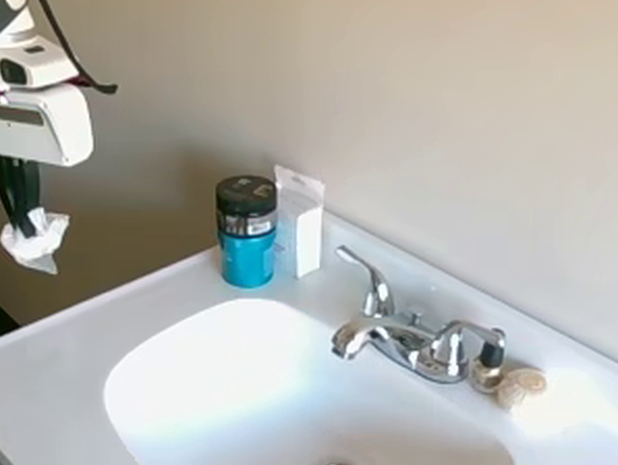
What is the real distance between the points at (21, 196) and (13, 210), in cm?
2.7
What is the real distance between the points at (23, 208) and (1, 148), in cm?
6.9
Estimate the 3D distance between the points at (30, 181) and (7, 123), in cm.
7.1
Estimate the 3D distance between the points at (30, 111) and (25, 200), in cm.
11.2
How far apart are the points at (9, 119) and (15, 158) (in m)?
0.04
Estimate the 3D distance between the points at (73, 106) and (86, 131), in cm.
2.8
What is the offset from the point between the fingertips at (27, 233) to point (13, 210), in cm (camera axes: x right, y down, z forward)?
-0.8, -2.3, -2.2
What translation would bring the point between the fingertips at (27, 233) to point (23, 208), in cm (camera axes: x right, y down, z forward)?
0.6, -2.5, -3.1
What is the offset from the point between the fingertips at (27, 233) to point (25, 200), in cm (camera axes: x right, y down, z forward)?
0.9, -3.3, -3.3
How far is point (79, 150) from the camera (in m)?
0.82
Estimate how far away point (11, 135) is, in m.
0.83
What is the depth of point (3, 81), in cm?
78.3
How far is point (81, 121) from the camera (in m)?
0.82
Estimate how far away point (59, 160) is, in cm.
81.3
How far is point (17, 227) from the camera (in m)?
0.90
